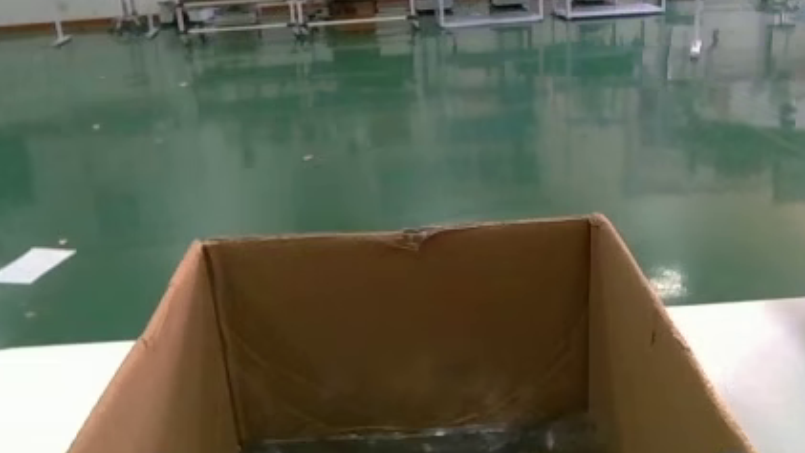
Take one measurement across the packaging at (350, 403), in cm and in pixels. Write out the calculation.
Real size: about 24.8 cm
Edges: (106, 391), (733, 424)
Size in the image = sqrt((733 - 106)^2 + (424 - 391)^2) = 628 px
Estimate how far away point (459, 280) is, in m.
0.454
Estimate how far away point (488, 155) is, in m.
3.365
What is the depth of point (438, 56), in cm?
532.3
